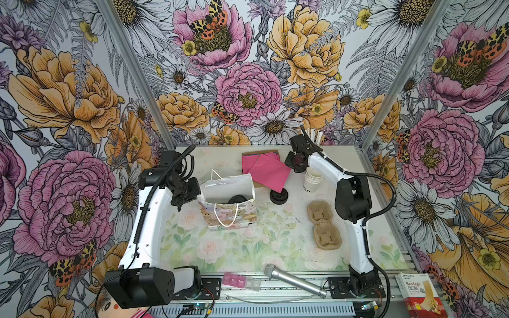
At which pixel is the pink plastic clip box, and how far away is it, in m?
(234, 280), 0.756 m
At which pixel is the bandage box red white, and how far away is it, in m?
(418, 291), 0.716 m
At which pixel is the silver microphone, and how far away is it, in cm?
(271, 270), 75.8 cm
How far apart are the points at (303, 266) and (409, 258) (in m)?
0.458
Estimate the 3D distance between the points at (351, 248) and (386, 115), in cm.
76.2
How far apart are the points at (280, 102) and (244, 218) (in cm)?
61.5
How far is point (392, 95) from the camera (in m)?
0.986
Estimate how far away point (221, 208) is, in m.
0.717
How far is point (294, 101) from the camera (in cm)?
104.6
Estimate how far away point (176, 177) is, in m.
0.539
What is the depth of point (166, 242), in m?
0.868
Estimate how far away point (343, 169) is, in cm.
62.4
